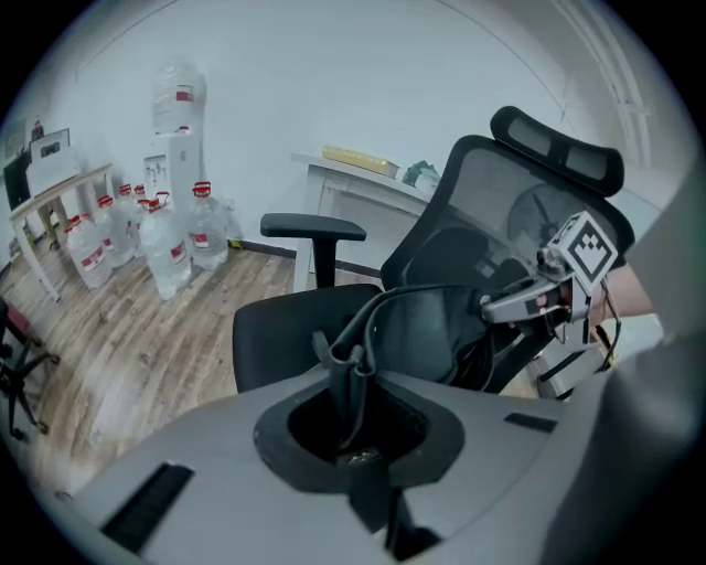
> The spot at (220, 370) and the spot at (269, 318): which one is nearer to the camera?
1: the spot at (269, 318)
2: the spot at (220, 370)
1
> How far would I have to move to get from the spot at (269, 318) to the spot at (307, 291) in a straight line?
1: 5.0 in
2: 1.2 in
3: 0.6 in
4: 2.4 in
1
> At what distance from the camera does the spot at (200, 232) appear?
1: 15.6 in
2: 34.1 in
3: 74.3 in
2
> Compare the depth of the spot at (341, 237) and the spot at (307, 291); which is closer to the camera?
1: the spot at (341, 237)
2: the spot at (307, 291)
1
